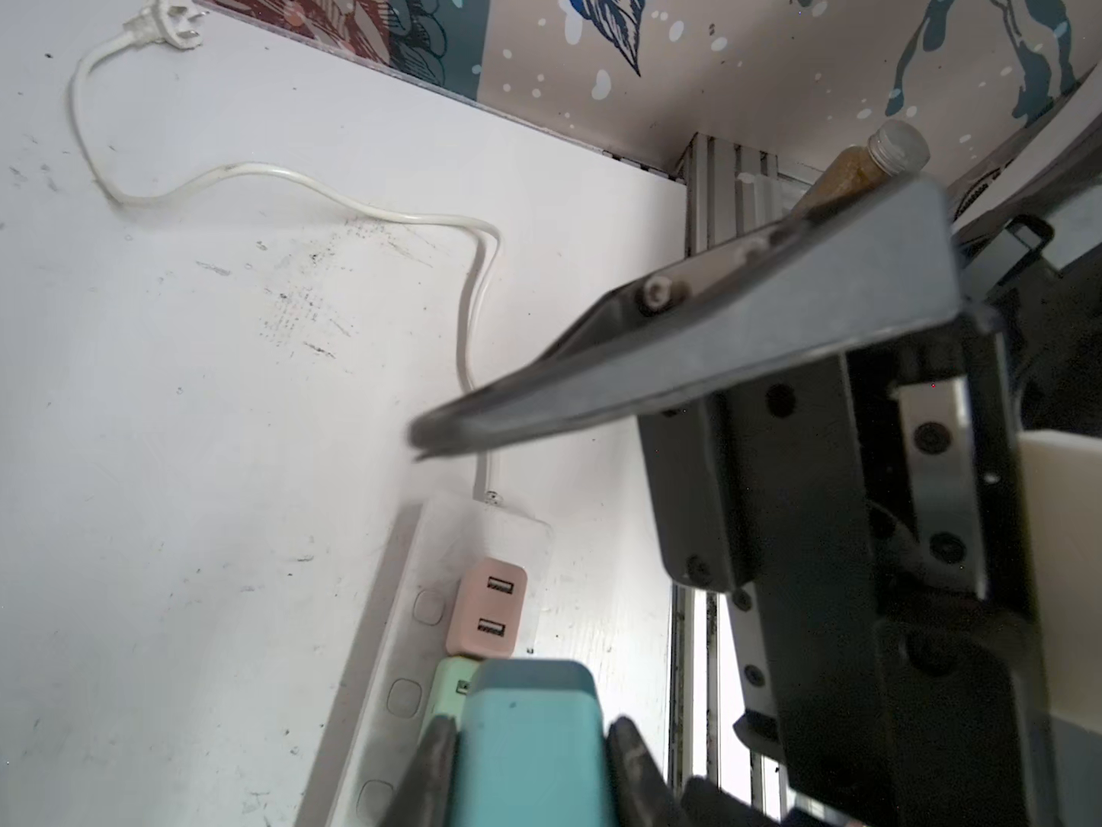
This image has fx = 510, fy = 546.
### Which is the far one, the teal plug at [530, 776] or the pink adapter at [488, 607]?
the pink adapter

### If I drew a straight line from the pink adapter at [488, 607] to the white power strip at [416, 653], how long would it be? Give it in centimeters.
~5.8 cm

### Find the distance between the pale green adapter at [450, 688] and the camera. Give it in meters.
~0.220 m

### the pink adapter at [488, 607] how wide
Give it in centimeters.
~3.1 cm

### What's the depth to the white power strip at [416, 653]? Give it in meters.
~0.263 m

